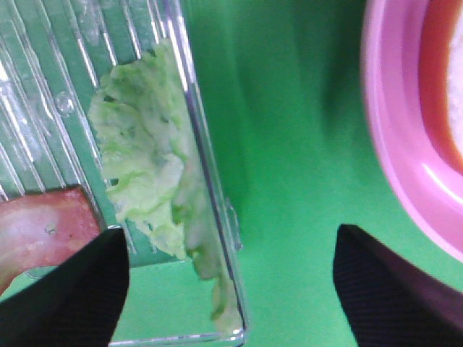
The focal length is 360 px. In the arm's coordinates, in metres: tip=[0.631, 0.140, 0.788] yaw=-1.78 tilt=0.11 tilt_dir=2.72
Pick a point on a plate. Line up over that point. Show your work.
Plate: at (428, 187)
Spot straight below the gripper: (231, 171)
Offset right in the picture ≈ 0.081 m
Offset up in the picture ≈ 0.007 m (measured parallel to the ground, though from here the point appears below the landing spot)
Picture right, in the arm's axes = (cos(yaw), sin(yaw)) = (cos(-1.78), sin(-1.78)) = (-0.208, -0.978)
Picture up, in the arm's axes = (-sin(yaw), cos(yaw)) = (0.978, -0.208)
Move = offset right * picture right + offset up * picture up = 0.081 * (-0.208, -0.978) + 0.007 * (0.978, -0.208) = (-0.010, -0.081) m
Goal = tip + move = (0.631, 0.140) + (-0.010, -0.081) = (0.621, 0.059) m
Distance to move = sqrt((-0.010)^2 + (-0.081)^2) = 0.082 m
Lined up already (within 0.02 m)? 0.082 >= 0.02, so no
